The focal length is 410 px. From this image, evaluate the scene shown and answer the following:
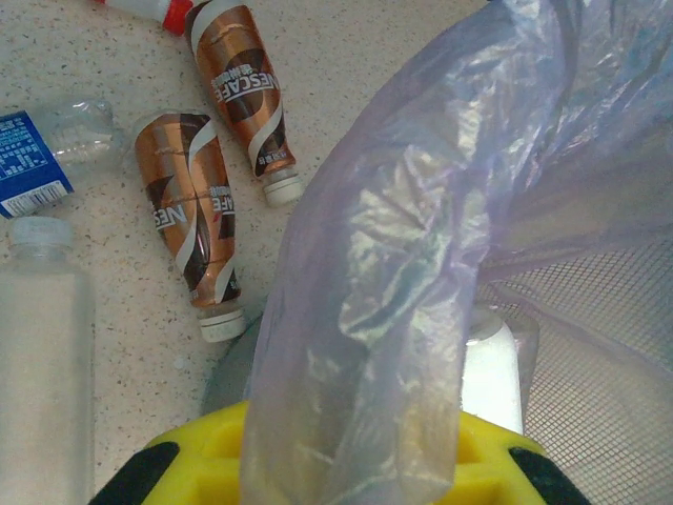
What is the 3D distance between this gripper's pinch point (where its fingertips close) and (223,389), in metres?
0.23

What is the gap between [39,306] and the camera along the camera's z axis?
10.65 inches

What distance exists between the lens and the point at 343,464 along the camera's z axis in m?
0.05

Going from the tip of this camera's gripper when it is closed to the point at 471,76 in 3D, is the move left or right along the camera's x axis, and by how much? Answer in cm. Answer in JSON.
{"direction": "right", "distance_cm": 2.3}

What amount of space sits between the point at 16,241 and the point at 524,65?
0.940ft

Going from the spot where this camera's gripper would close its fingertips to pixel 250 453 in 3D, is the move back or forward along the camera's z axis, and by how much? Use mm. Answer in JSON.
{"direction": "back", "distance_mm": 35}

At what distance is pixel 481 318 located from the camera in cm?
19.9

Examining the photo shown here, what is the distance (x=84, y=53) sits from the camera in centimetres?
32.0

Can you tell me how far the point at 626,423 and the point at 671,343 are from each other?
0.175ft

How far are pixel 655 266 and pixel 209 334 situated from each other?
275 millimetres

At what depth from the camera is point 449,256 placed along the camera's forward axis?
64 mm

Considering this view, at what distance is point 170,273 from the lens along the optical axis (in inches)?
12.33

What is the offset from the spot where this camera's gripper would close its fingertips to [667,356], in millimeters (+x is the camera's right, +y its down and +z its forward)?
(172, 20, 119)

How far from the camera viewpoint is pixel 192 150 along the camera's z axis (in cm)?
27.9

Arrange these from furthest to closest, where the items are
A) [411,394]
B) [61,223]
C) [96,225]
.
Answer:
[96,225] > [61,223] > [411,394]

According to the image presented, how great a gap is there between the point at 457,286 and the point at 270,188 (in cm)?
29.5

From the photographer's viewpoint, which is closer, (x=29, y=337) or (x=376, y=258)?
(x=376, y=258)

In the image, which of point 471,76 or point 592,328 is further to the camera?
point 592,328

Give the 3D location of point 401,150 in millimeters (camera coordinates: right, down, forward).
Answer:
(11, -16, 67)

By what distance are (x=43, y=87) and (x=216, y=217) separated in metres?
0.17

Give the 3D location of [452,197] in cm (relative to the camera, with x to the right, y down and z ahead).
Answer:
(1.9, -0.9, 6.6)

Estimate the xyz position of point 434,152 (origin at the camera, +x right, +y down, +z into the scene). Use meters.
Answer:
(0.016, -0.016, 0.067)

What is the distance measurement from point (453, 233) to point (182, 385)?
0.941ft

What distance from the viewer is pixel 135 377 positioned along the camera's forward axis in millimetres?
287

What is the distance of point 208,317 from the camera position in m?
0.30

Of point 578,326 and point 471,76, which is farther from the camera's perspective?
point 578,326

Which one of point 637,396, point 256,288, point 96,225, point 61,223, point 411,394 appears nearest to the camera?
point 411,394
